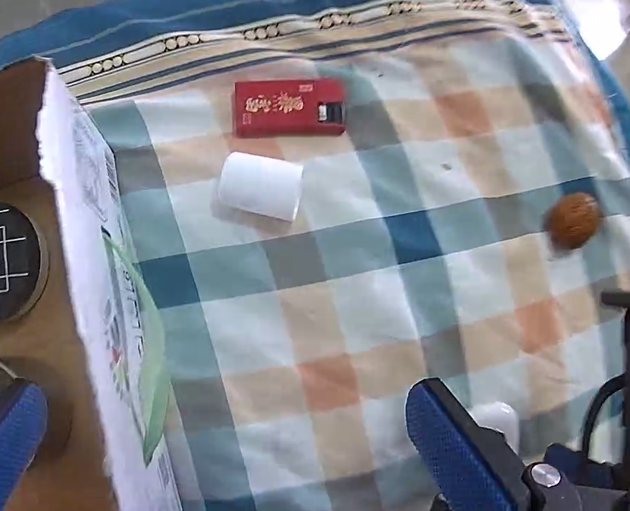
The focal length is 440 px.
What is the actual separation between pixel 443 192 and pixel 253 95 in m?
0.13

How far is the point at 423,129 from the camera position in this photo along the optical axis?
10.69 inches

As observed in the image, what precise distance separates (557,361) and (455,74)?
0.665 ft

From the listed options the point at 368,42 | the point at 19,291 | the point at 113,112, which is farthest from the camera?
the point at 368,42

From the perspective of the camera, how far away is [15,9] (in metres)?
0.50

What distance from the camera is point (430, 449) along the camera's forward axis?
0.333 ft

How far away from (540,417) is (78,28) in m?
0.42

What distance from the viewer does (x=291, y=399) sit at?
0.24m

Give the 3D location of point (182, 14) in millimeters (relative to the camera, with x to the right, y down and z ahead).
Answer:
(-83, -165, 257)

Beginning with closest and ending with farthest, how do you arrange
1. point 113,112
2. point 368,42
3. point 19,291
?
1. point 19,291
2. point 113,112
3. point 368,42

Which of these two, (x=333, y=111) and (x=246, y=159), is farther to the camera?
(x=333, y=111)

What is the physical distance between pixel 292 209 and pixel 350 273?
5.0 cm

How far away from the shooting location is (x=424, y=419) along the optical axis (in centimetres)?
10.8

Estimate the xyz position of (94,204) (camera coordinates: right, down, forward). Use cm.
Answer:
(-9.7, -2.3, 17.7)

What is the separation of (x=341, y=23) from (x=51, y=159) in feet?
0.70

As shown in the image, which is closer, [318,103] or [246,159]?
[246,159]

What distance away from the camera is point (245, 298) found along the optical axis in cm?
24.5

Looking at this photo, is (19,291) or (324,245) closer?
(19,291)

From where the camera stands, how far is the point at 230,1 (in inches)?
10.31

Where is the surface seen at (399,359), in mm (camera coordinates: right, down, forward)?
(51, 60, 250)

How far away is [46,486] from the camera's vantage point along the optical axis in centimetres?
20.5

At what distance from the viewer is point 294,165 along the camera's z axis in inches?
9.40

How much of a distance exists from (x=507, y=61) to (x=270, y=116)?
0.581ft
